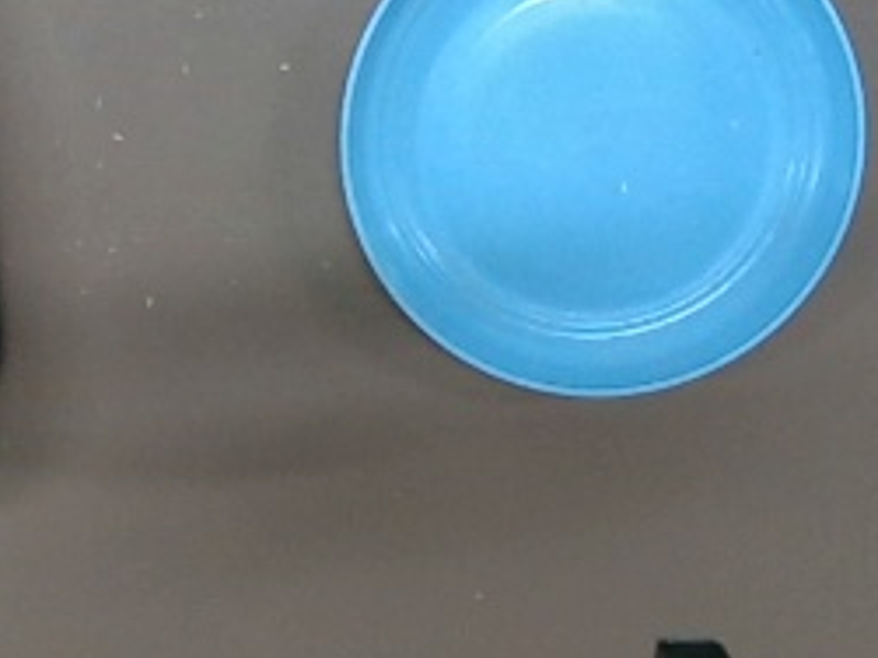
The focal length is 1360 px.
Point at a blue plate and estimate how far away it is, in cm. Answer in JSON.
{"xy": [599, 124], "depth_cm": 53.3}
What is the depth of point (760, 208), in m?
0.532
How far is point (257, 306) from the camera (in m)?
0.554
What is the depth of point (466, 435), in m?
0.558
